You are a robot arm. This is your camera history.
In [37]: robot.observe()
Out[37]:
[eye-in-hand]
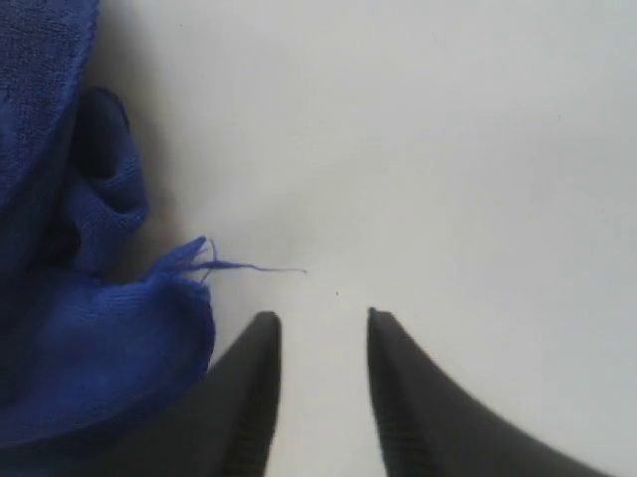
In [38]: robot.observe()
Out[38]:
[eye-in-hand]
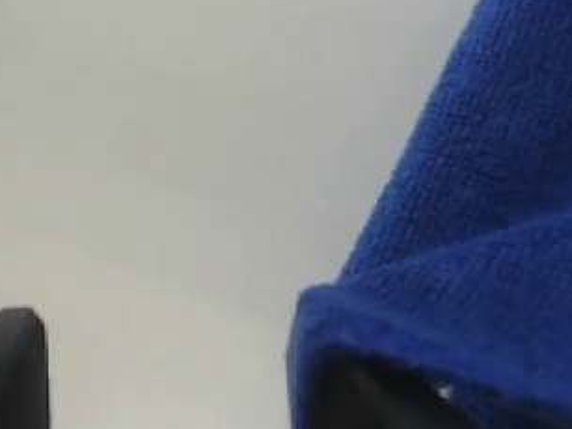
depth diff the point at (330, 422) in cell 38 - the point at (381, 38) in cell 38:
-74 mm
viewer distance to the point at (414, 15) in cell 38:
178 mm
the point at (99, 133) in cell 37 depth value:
164 mm
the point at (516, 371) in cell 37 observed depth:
189 mm
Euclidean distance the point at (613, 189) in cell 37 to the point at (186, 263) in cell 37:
169 mm
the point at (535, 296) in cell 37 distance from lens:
191 mm
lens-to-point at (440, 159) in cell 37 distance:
194 mm
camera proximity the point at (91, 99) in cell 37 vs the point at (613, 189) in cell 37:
the point at (91, 99) in cell 37
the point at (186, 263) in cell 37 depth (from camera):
184 mm
